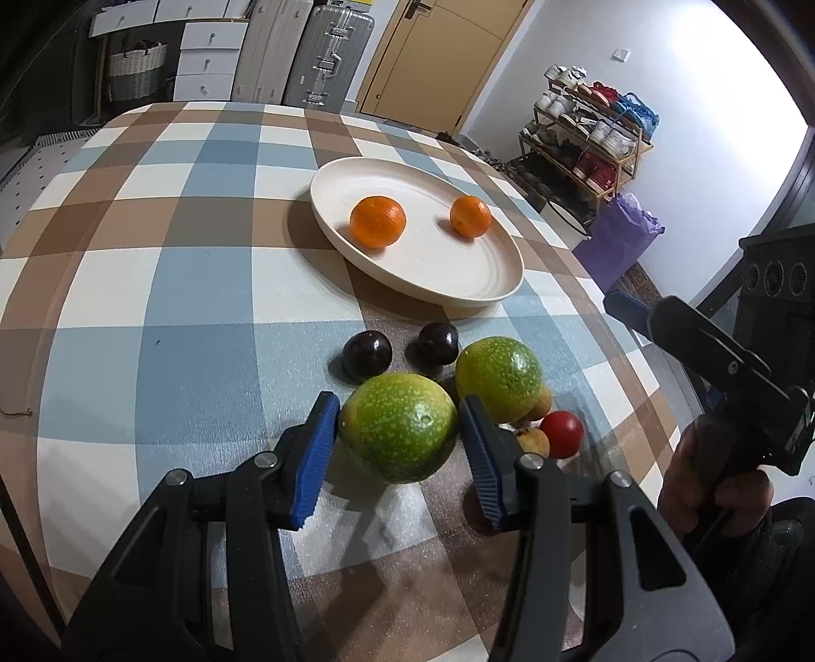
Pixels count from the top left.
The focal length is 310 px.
If the rule is 'grab the big green fruit at (400, 419) unless it is closer to the camera than the small orange mandarin at (377, 217)', should the big green fruit at (400, 419) be grabbed?
No.

Placing a thin print of this photo face down on a lightbox and looking down through the paper, which side would the shoe rack at (590, 104) appear on: left or right?
Left.

